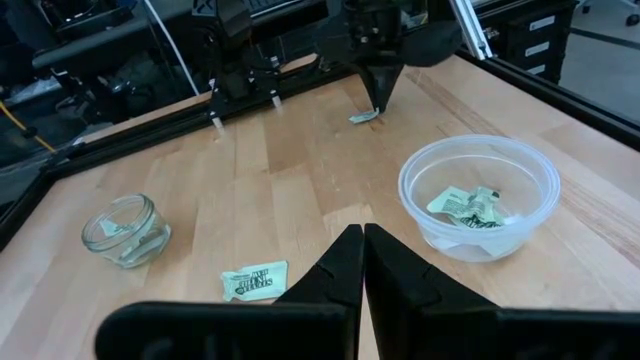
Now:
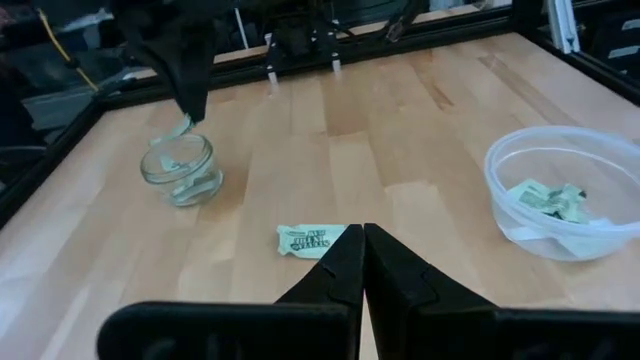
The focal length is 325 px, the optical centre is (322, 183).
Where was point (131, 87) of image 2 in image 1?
[80, 152]
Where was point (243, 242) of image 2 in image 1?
[191, 294]
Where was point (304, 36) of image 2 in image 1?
[241, 79]
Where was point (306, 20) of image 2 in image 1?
[240, 64]
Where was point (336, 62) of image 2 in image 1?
[276, 98]
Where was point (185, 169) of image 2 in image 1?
[128, 231]
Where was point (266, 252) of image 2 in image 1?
[213, 301]
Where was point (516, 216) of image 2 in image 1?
[432, 229]
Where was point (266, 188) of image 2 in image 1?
[212, 235]
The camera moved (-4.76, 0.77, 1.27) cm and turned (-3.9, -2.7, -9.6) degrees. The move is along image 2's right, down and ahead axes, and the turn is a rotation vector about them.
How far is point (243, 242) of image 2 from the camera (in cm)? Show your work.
Same point in image 1: (191, 294)
Lens distortion: small
Corrected for the turn = (191, 294) rotated by (3.9, 2.7, 9.6) degrees = (196, 247)
Parallax in x = 196 - 243 = -47 px
Pixels from centre = 196 - 322 = -126 px
Depth = (focal length * move right - pixels from centre * move ahead) / parallax = (325 * (-4.76) - (-126) * 1.27) / (-47) = (-1547 - (-160.02)) / (-47) = -1386.98 / (-47) = 29.5 cm
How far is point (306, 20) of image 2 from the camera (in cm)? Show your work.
Same point in image 1: (240, 64)
Lens distortion: small
Corrected for the turn = (240, 64) rotated by (3.9, 2.7, 9.6) degrees = (277, 28)
Parallax in x = 277 - 306 = -29 px
Pixels from centre = 277 - 322 = -45 px
Depth = (focal length * move right - pixels from centre * move ahead) / parallax = (325 * (-4.76) - (-45) * 1.27) / (-29) = (-1547 - (-57.15)) / (-29) = -1489.85 / (-29) = 51.4 cm
